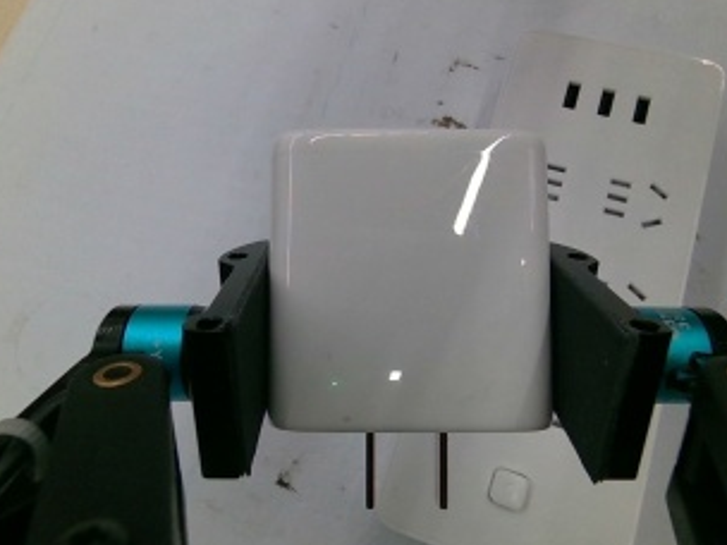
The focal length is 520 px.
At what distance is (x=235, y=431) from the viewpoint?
7.5 cm

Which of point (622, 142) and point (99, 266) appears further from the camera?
point (99, 266)

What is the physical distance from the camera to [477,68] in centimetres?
26.0

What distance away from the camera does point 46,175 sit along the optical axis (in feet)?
0.901

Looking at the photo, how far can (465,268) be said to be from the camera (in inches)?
3.04

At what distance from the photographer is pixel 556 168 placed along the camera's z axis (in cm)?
21.2

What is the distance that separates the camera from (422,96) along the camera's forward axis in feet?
0.852

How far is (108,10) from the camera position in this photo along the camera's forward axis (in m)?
0.299

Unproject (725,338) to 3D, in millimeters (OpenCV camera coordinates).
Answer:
(50, 9, 72)

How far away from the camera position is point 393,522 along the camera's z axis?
18.3 cm

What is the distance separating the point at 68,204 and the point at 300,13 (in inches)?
6.32

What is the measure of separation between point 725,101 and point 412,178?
9.28 inches

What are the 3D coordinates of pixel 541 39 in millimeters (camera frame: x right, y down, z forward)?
(78, -102, 228)

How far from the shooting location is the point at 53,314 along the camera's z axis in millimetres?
253

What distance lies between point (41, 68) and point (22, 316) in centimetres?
14.6

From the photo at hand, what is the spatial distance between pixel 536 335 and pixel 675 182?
0.164 metres

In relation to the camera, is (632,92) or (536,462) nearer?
(536,462)

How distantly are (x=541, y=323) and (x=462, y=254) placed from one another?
0.017 metres

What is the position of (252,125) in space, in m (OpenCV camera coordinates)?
(-0.057, -0.076, 0.267)

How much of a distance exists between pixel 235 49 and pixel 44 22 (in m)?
0.124

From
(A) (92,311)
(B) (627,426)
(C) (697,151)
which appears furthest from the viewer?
(A) (92,311)

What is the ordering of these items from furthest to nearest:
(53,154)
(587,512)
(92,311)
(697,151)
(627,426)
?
1. (53,154)
2. (92,311)
3. (697,151)
4. (587,512)
5. (627,426)

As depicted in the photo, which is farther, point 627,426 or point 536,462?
point 536,462
